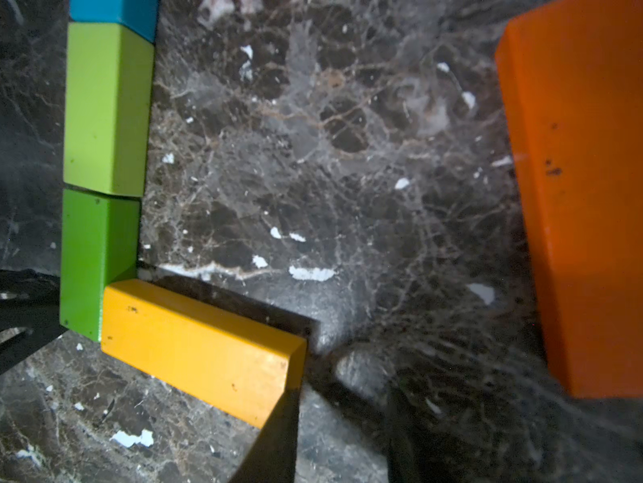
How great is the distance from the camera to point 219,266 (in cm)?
11.8

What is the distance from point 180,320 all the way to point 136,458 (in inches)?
3.81

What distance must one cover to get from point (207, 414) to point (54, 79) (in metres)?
0.173

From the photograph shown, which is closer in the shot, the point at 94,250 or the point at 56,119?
the point at 94,250

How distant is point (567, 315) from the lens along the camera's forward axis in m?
0.062

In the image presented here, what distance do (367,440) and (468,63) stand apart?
12.3cm

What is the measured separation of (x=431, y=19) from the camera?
8.2 cm

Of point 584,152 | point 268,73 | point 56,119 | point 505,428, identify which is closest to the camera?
point 584,152

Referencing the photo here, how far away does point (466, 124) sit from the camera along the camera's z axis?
0.262ft

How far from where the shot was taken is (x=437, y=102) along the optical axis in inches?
3.25

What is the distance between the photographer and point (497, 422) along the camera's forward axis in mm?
82

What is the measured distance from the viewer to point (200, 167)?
4.63 inches

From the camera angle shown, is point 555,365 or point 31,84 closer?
point 555,365

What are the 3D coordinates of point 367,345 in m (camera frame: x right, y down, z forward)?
(0.017, 0.035, 0.096)

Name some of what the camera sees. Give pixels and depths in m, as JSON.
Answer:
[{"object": "yellow bar", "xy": [203, 351], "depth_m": 0.104}]

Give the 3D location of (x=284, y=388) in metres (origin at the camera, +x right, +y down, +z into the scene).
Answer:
(-0.012, 0.047, 0.092)

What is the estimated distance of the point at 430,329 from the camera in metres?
0.088

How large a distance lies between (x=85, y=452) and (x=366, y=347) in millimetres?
182
